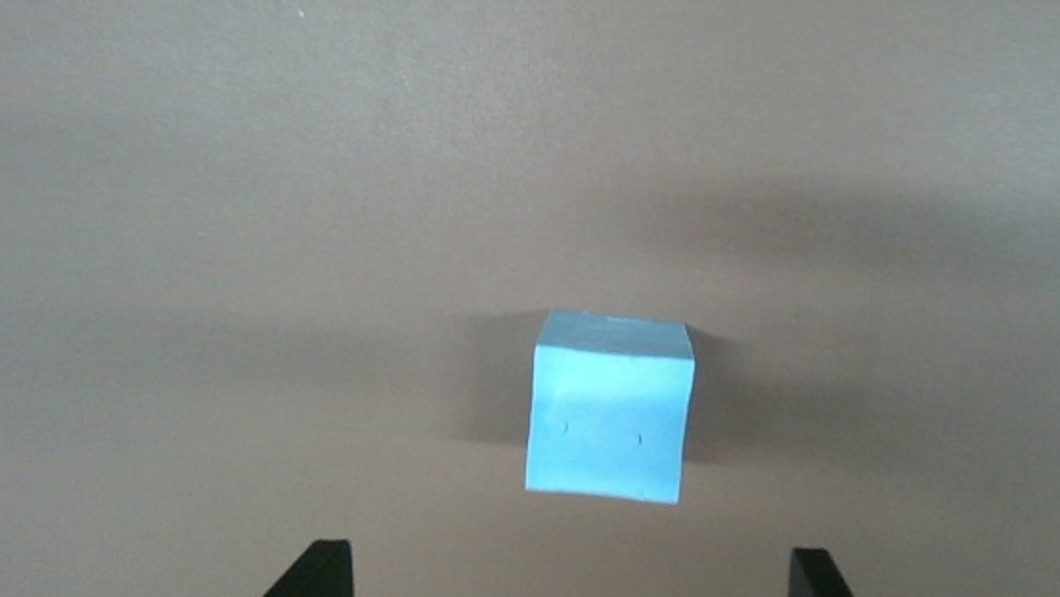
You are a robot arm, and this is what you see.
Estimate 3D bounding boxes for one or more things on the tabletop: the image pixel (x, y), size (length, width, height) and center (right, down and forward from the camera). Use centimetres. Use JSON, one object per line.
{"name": "light blue cube", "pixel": [611, 395], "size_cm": [6.3, 6.0, 5.6], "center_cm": [3.4, 4.2, 31.3]}

